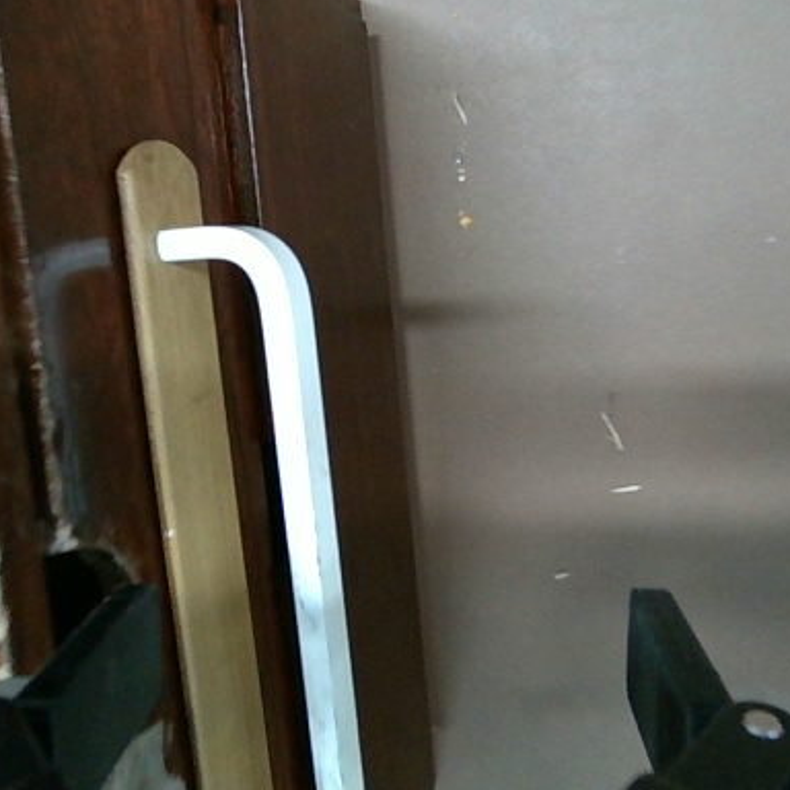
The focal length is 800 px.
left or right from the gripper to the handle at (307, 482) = left
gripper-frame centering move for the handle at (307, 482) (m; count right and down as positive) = [-0.021, -0.021]
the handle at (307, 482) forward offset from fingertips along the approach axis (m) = 0.016
